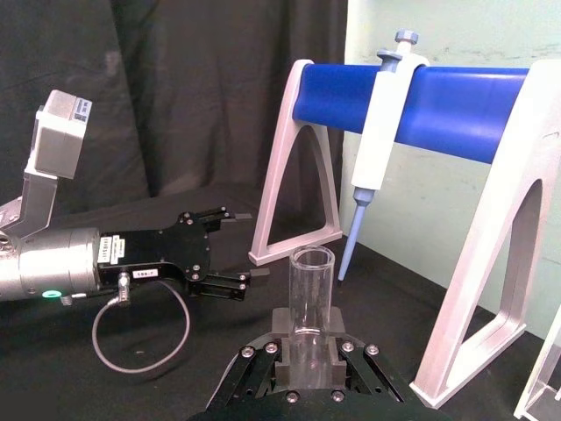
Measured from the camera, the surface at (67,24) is 54 cm away.
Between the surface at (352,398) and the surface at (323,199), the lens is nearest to the surface at (352,398).
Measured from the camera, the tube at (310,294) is 14 cm away.
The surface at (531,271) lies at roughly 32 cm from the camera.
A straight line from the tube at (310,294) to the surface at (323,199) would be 43 cm long.
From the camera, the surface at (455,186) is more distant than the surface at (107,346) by 35 cm.
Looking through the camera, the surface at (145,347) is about 36 cm away.
